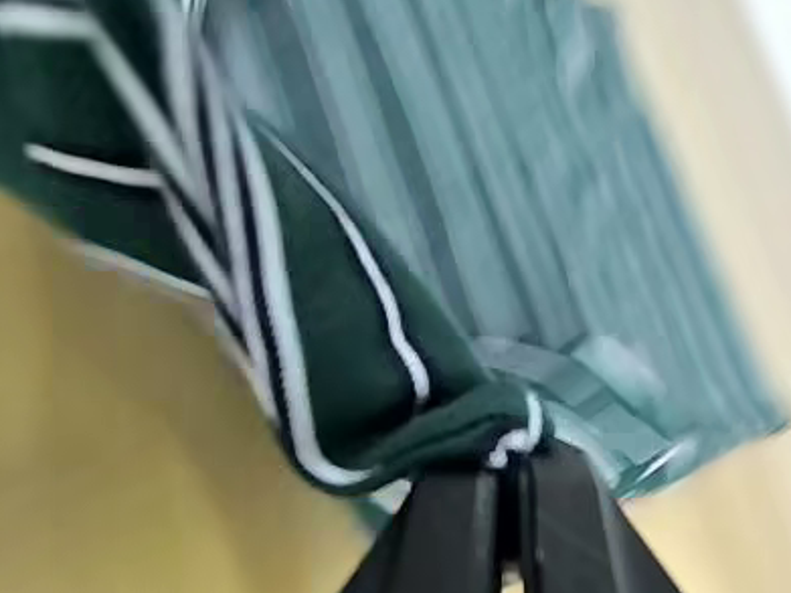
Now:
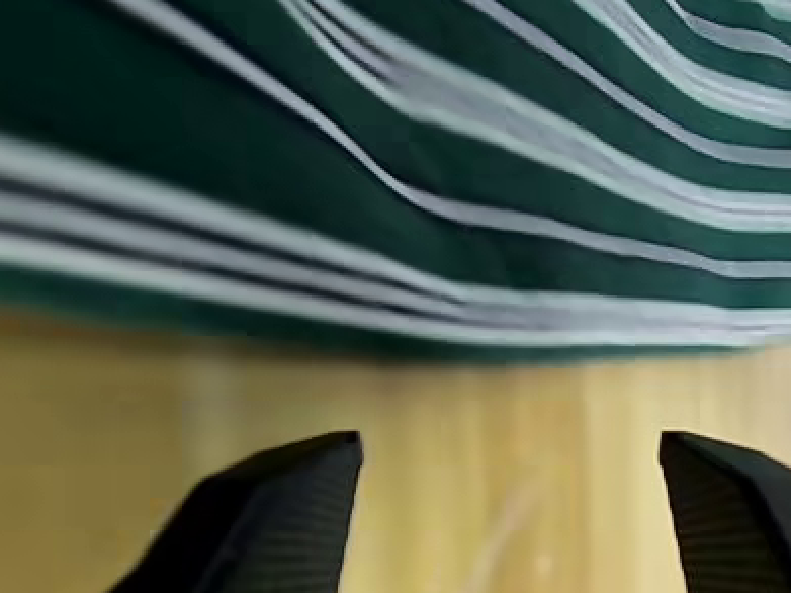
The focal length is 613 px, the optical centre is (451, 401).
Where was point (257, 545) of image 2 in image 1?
on the gripper
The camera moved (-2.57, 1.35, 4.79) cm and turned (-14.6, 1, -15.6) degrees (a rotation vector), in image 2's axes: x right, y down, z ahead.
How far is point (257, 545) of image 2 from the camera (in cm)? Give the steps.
Same point in image 1: it moves with the camera, so can't triangulate
Depth by eye ≈ 6.5 cm
